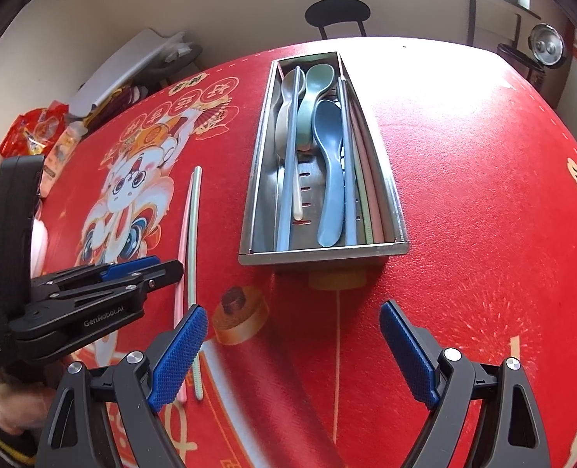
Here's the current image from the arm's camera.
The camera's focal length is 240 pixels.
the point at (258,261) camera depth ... 14 cm
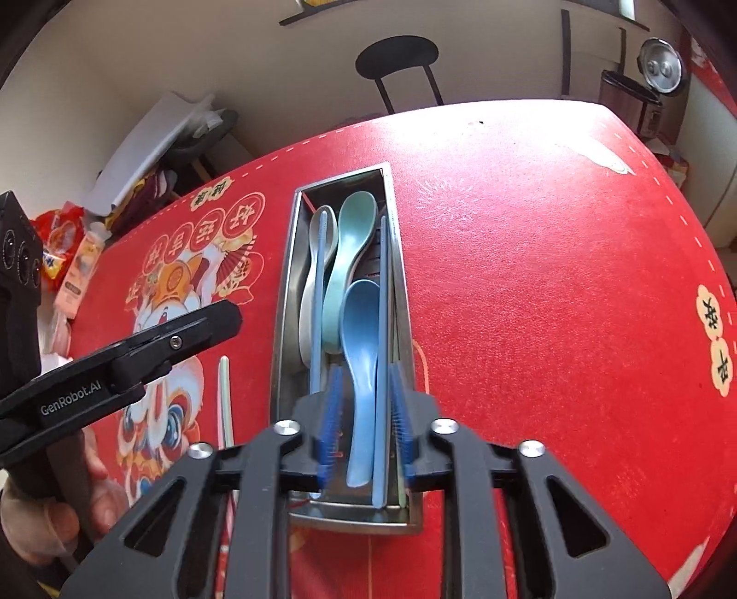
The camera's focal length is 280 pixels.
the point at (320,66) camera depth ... 76 cm
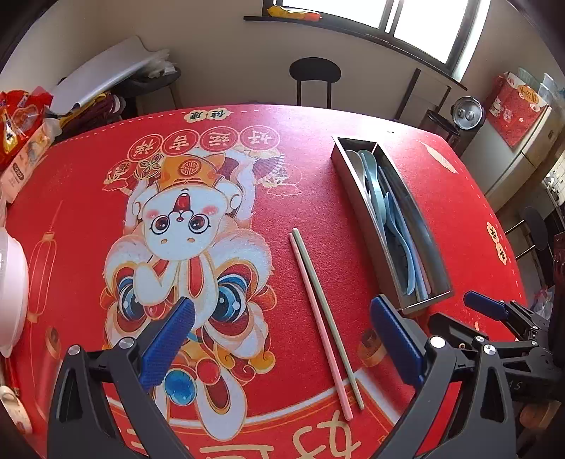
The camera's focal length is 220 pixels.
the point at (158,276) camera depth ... 22 cm
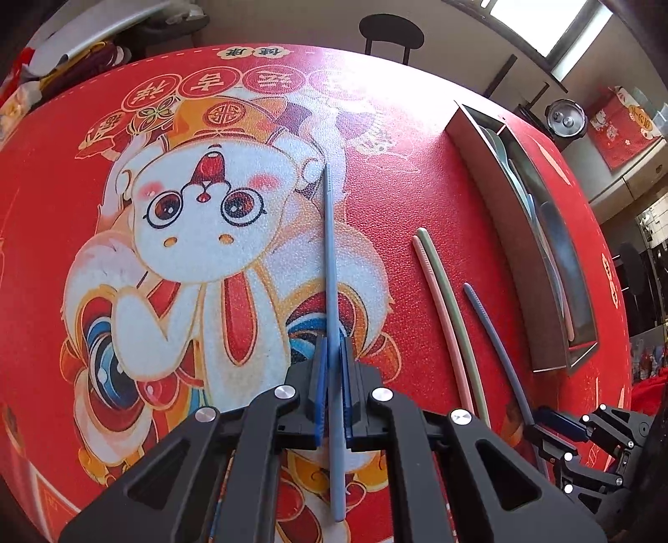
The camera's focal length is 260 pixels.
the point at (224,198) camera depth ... 15 cm
